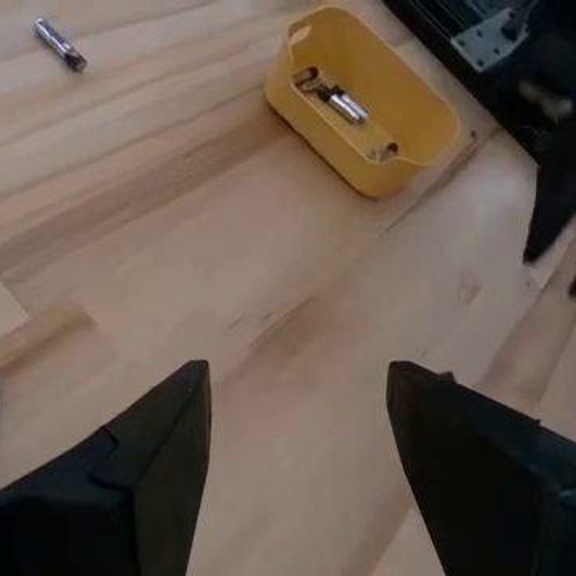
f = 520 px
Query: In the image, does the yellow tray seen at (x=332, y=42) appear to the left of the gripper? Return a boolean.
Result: false
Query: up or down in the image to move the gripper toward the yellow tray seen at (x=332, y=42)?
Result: up
